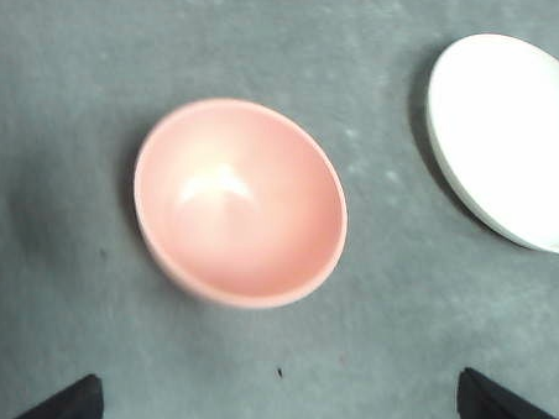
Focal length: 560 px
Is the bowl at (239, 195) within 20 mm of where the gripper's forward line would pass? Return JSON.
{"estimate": false}
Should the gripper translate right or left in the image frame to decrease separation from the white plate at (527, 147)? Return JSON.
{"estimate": "right"}
